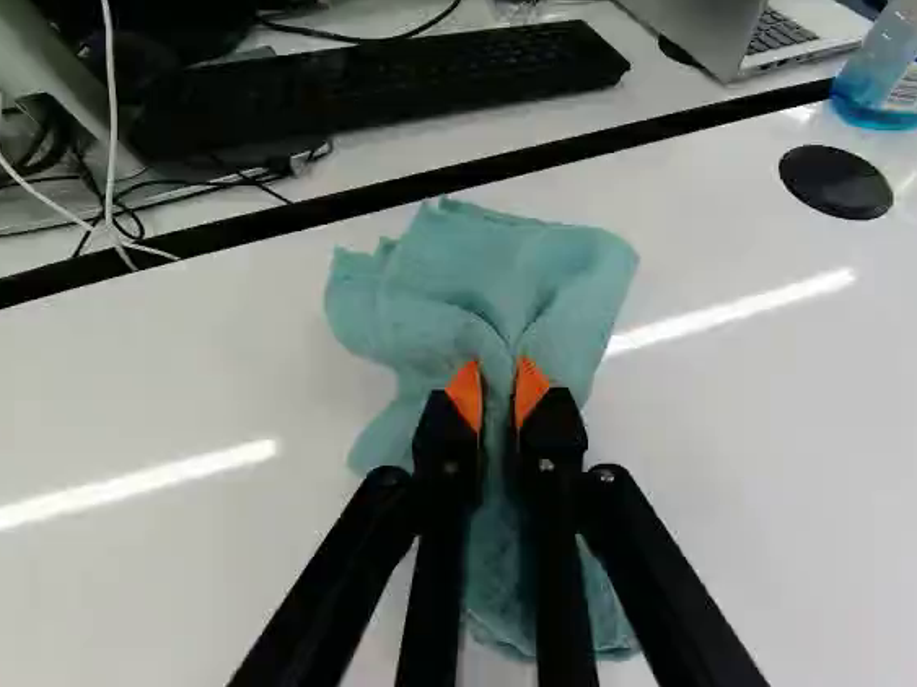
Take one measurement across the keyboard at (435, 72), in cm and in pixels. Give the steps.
Actual size ≈ 43.9 cm
Edge pixels: (130, 124), (609, 44)
Apparent size = √((609 − 130)² + (124 − 44)²) = 486 px
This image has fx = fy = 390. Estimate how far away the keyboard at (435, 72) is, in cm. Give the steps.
Depth = focal length × actual size ÷ apparent size = 390 × 43.9 ÷ 486 = 35.2 cm
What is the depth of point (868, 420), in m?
0.225
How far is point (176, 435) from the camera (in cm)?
22.4
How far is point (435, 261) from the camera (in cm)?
19.5
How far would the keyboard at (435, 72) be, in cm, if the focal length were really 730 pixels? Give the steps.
Depth = focal length × actual size ÷ apparent size = 730 × 43.9 ÷ 486 = 65.9 cm
